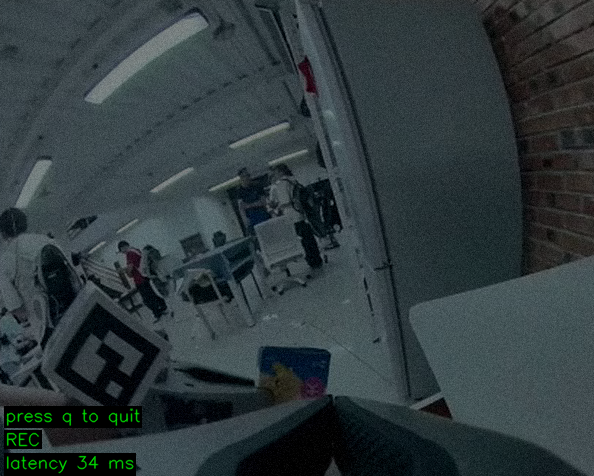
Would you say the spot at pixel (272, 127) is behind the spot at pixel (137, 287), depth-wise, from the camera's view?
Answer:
Yes.
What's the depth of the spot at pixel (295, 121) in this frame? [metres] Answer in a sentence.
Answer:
Seen from the camera, the spot at pixel (295, 121) lies at a depth of 8.14 m.
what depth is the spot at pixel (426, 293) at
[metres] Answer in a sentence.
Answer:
From the lens, the spot at pixel (426, 293) is about 1.02 m away.
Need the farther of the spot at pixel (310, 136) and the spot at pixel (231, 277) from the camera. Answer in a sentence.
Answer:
Given the spot at pixel (310, 136) and the spot at pixel (231, 277), the farther one from the lens is the spot at pixel (310, 136).
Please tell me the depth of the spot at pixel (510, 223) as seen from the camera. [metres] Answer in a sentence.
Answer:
The depth of the spot at pixel (510, 223) is 0.89 m.
